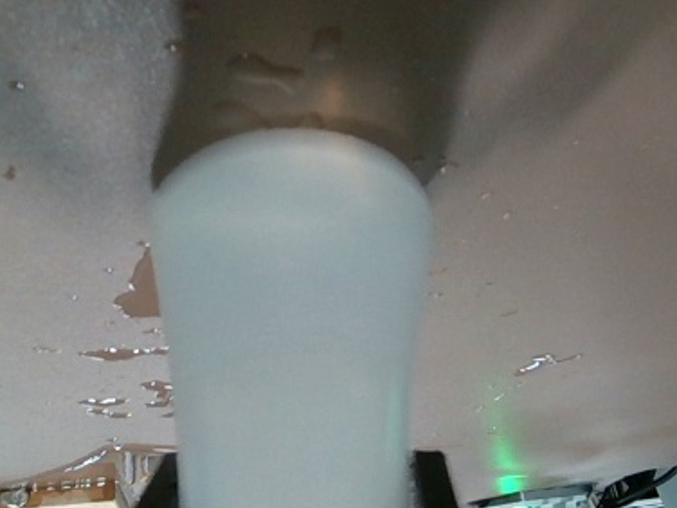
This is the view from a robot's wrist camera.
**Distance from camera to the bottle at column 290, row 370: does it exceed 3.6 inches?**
Yes.

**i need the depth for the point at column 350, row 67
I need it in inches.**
It's 5.4 inches away.

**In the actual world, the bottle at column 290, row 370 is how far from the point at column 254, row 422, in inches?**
approx 0.5 inches

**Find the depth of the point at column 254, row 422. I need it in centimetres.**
About 13.9 centimetres.

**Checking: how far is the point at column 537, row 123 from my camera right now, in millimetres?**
163 millimetres or so.

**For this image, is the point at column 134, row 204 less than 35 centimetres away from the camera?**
Yes.

